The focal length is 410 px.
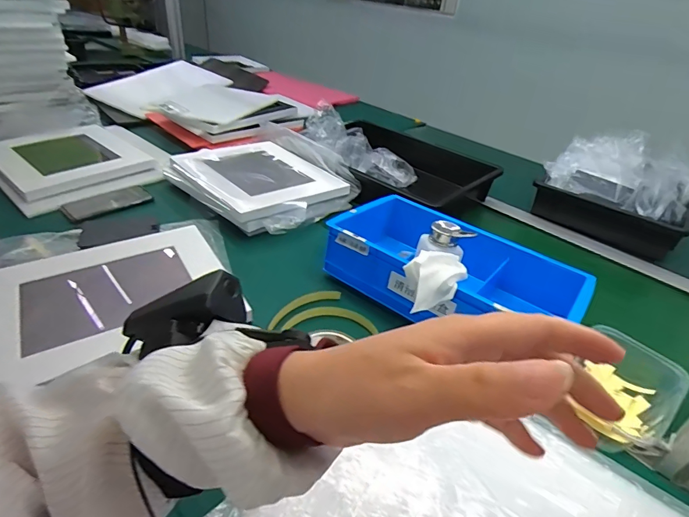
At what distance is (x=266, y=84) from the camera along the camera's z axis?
1.513 metres

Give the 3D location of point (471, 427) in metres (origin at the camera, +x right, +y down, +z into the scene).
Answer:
(0.132, 0.176, 0.423)

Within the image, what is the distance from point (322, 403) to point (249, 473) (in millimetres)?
43

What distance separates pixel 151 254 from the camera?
25.40 inches

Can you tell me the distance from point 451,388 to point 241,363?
0.096 meters

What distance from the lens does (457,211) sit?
3.143 ft

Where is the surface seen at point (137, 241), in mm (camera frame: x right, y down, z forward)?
(-328, -27, 644)

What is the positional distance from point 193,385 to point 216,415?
23mm

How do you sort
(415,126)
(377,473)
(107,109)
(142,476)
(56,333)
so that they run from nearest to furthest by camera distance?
(142,476)
(377,473)
(56,333)
(107,109)
(415,126)

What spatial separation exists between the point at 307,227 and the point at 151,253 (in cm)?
26.3

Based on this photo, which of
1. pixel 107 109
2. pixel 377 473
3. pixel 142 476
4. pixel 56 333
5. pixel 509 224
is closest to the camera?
pixel 142 476

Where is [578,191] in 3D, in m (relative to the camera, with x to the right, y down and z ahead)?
(0.484, -0.138, 0.841)

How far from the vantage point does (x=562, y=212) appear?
0.891 metres

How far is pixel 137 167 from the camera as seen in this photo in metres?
0.844

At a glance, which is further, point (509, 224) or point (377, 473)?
point (509, 224)

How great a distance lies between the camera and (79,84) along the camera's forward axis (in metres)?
1.198

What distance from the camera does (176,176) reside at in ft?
2.750

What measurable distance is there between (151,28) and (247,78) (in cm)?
104.4

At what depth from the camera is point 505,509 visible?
36.6 centimetres

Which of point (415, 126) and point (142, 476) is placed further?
point (415, 126)

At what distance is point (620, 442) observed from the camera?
43.1 centimetres

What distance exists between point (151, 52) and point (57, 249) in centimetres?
161.8
